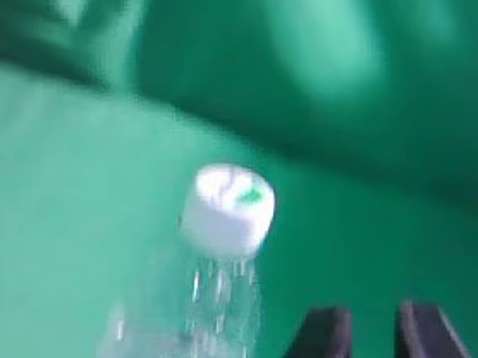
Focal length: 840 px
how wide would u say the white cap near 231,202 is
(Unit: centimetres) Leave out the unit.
3
